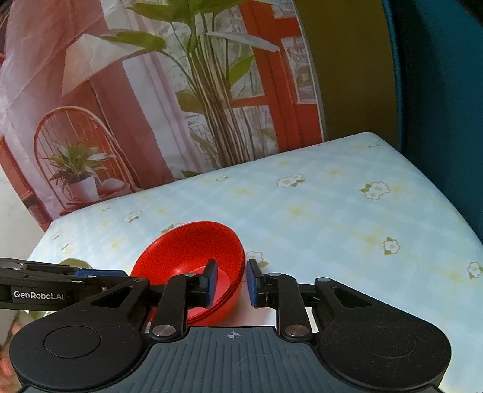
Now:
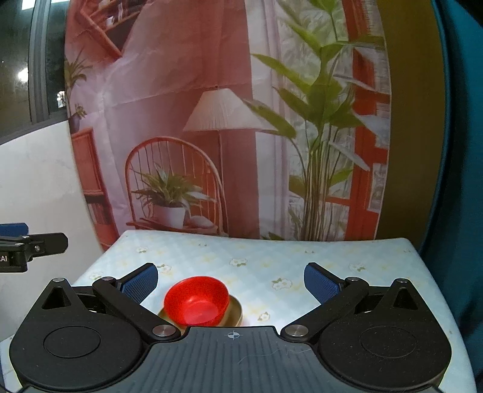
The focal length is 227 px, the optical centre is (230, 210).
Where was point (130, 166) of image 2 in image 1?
[38, 155]
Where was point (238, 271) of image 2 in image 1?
[129, 228]
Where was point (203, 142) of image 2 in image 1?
[81, 98]
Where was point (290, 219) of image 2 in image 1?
[199, 147]
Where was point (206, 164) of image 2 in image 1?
[91, 120]
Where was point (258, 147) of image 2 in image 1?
[131, 76]
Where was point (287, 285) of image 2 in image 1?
hidden
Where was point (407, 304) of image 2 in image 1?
on the gripper
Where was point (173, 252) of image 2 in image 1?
[79, 227]
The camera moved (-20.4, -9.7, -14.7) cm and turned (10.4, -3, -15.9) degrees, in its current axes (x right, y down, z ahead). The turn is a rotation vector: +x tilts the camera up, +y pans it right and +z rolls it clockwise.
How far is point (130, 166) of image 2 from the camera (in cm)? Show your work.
Match in image 1: (38, 155)
Lens distortion: too large to triangulate
Depth ≈ 79.1 cm
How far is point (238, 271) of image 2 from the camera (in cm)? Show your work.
Match in image 1: (129, 228)
Lens distortion: too large to triangulate
Depth ≈ 54.9 cm
